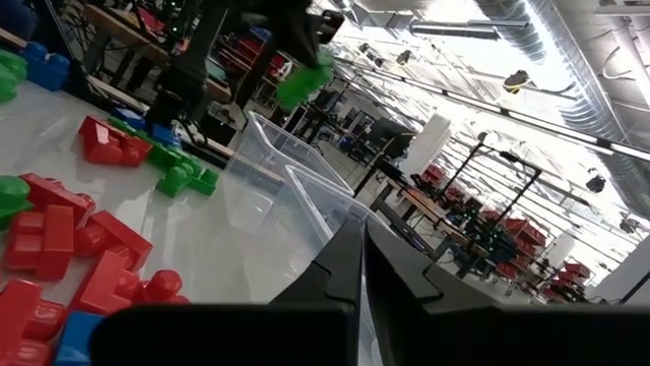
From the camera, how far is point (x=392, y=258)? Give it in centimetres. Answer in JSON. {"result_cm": 7.6}
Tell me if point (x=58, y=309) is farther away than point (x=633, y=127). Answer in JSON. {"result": false}
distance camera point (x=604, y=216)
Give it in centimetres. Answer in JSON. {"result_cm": 436.6}
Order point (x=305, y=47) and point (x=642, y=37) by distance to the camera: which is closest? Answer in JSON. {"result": "point (x=305, y=47)"}
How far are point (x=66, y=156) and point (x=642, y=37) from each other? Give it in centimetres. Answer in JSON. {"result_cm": 416.9}
